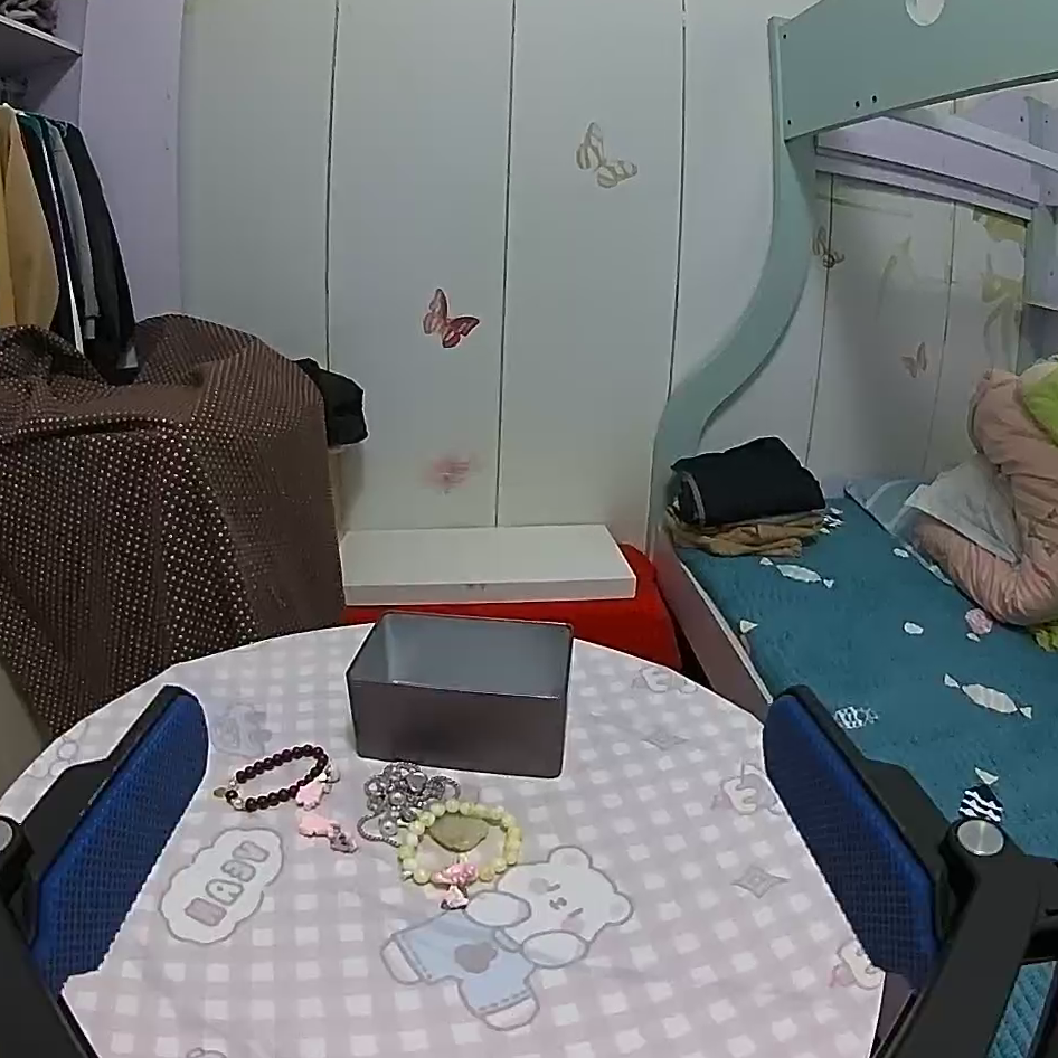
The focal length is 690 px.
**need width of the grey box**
13.9 centimetres

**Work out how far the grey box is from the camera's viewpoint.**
41.9 centimetres

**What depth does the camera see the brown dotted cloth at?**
81.6 centimetres

